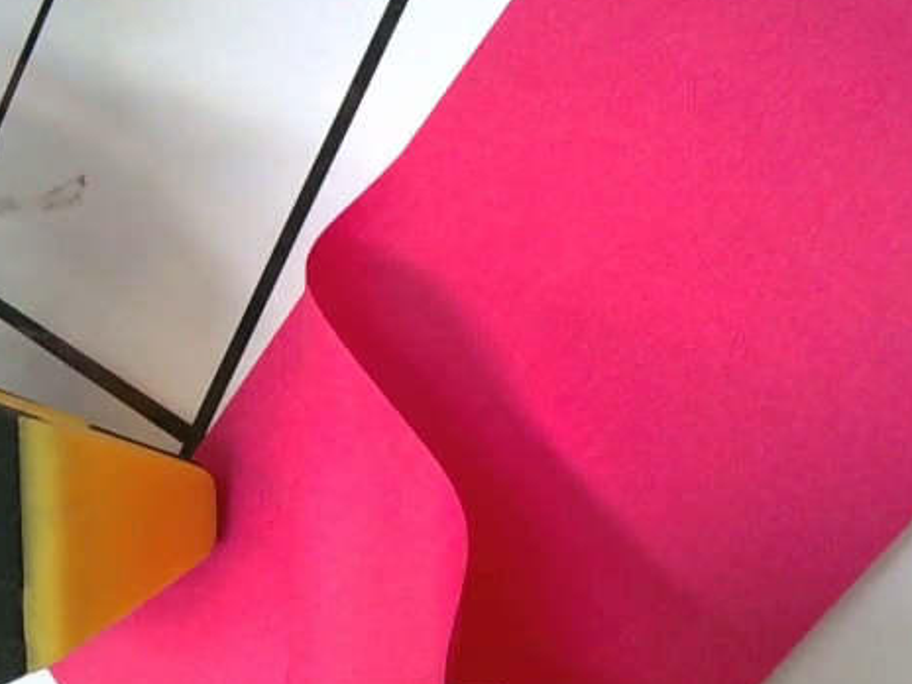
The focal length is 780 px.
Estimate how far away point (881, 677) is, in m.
0.092
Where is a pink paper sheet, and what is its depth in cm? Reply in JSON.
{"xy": [698, 285], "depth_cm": 10.7}
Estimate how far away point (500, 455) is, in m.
0.116
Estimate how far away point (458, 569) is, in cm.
11.6
